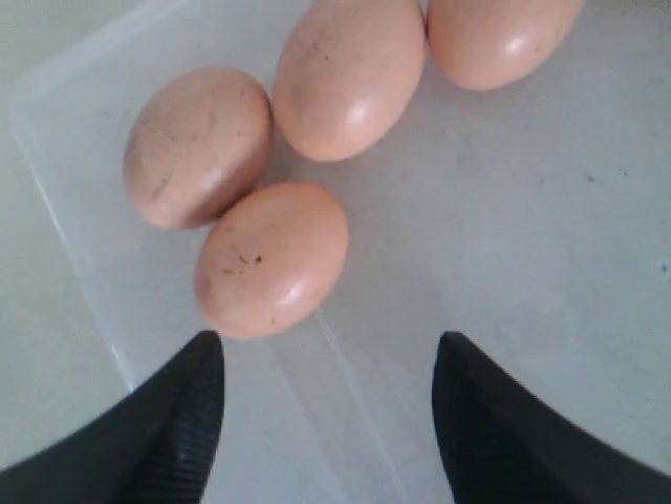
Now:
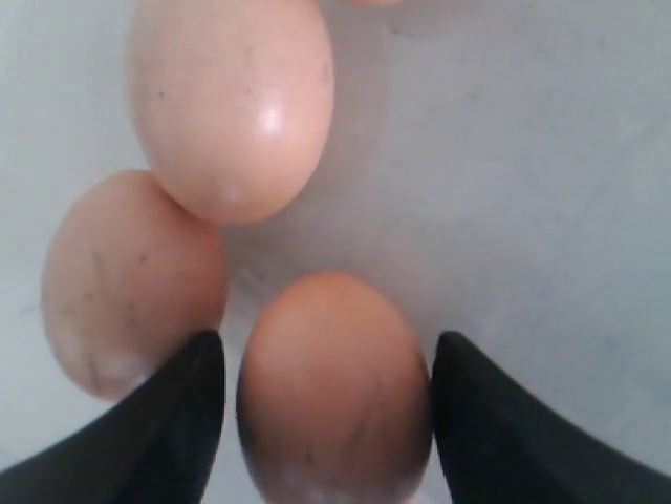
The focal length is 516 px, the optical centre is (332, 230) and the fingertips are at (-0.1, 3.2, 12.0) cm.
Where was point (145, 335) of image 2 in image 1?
[213, 181]
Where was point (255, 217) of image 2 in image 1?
[316, 157]
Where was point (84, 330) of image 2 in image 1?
[176, 155]
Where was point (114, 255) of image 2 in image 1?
[223, 121]
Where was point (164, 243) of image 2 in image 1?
[253, 133]
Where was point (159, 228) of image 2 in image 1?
[255, 123]
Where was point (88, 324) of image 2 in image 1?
[182, 153]
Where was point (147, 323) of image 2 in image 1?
[218, 175]
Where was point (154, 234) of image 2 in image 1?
[251, 124]
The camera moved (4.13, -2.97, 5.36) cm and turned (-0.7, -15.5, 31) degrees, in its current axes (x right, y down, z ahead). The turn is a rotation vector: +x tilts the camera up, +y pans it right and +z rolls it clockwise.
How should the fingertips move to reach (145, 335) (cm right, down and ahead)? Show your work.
In image 1: (213, 181)
Lens distortion: small
Without the rotation = (213, 181) rotated by (0.7, 15.5, -31) degrees = (338, 206)
Parallax in x = 338 - 145 = 193 px
Pixels from centre = 338 - 332 = 6 px
Depth = (focal length × move right - pixels from centre × move ahead) / parallax = (516 × 4.13 - 6 × 5.36) / 193 = (2131.08 - 32.16) / 193 = 2098.92 / 193 = 10.9 cm
Right of the camera = (x - centre x) × depth / focal length = (145 - 332) × 10.9 / 516 = -4.0 cm
Down from the camera = (y - centre y) × depth / focal length = (335 - 230) × 10.9 / 516 = 2.2 cm
Offset = (right, down, depth) - fingertips = (-4.0, 2.2, 10.9) - (-0.1, 3.2, 12.0) = (-3.9, -1.0, -1.1) cm
Between the fingers? maybe
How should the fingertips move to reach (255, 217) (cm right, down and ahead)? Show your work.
In image 1: (316, 157)
Lens distortion: small
Without the rotation = (316, 157) rotated by (0.7, 15.5, -31) degrees = (413, 131)
Parallax in x = 413 - 255 = 158 px
Pixels from centre = 413 - 332 = 81 px
Depth = (focal length × move right - pixels from centre × move ahead) / parallax = (516 × 4.13 - 81 × 5.36) / 158 = (2131.08 - 434.16) / 158 = 1696.92 / 158 = 10.7 cm
Right of the camera = (x - centre x) × depth / focal length = (255 - 332) × 10.7 / 516 = -1.6 cm
Down from the camera = (y - centre y) × depth / focal length = (217 - 230) × 10.7 / 516 = -0.3 cm
Offset = (right, down, depth) - fingertips = (-1.6, -0.3, 10.7) - (-0.1, 3.2, 12.0) = (-1.5, -3.5, -1.3) cm
Between the fingers? no
